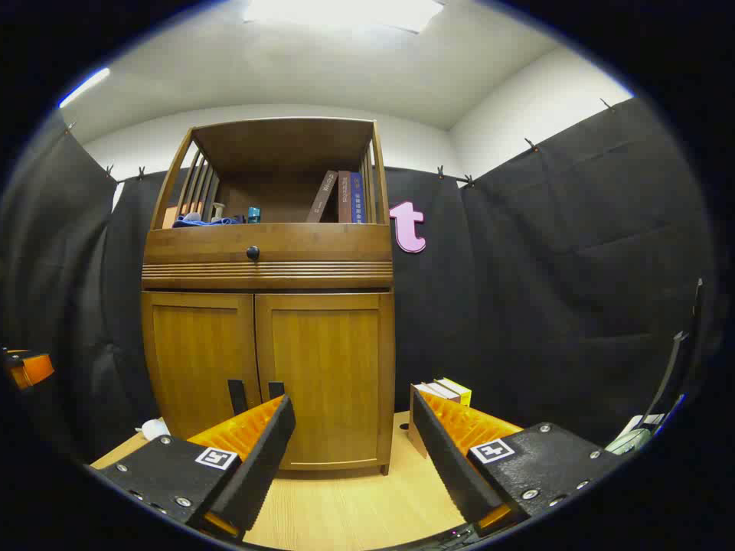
depth to the open shelf at x=277, y=200 - 91.7 cm
depth to the surface at x=178, y=392 - 35.4 cm
the open shelf at x=277, y=200–the drawer knob at x=252, y=253 distance - 58.7 cm
line length the surface at x=178, y=392 to the surface at x=473, y=379 - 131.0 cm
distance camera to the surface at x=204, y=360 - 39.0 cm
